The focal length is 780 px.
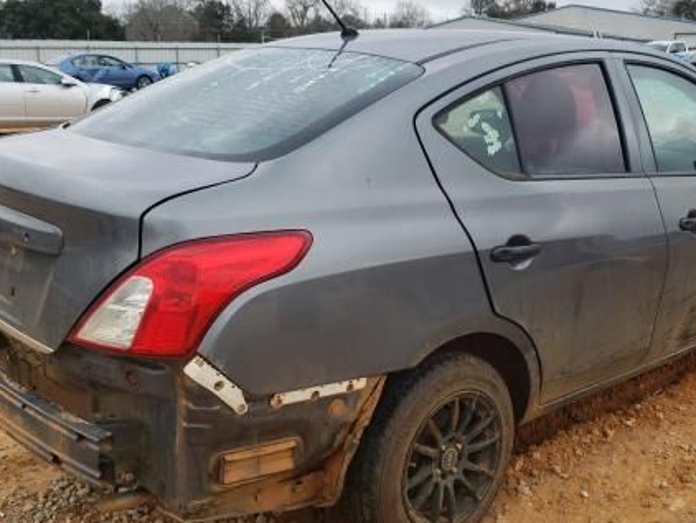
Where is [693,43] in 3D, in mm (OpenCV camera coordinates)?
(28418, -17920, 62222)

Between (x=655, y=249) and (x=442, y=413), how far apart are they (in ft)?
3.59

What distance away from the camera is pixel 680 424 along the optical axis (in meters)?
3.44

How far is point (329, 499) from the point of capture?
7.48 feet

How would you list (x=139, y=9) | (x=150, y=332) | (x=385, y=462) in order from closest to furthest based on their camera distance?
(x=150, y=332), (x=385, y=462), (x=139, y=9)

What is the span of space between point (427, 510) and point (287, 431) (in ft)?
2.33

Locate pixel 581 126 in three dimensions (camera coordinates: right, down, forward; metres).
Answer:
(0.87, -0.50, 2.83)

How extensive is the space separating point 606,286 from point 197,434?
1.55m

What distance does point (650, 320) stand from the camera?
299cm

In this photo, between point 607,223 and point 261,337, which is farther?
point 607,223

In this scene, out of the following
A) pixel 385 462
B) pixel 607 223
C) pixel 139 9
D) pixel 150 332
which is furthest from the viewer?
pixel 139 9

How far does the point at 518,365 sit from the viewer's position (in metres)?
2.65

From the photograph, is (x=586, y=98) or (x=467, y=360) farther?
(x=586, y=98)

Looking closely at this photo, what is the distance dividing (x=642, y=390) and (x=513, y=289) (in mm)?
1686

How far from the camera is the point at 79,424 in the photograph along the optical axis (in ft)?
6.85

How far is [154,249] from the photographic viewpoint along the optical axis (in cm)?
195

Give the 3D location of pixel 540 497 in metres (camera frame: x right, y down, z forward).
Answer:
(0.73, 0.90, 2.93)

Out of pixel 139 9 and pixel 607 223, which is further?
pixel 139 9

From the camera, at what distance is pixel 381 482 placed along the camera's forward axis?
2.32 m

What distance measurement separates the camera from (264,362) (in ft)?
6.48

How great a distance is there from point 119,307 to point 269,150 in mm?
610

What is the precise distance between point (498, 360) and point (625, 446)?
1.03 meters

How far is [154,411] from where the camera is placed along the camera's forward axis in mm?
2011
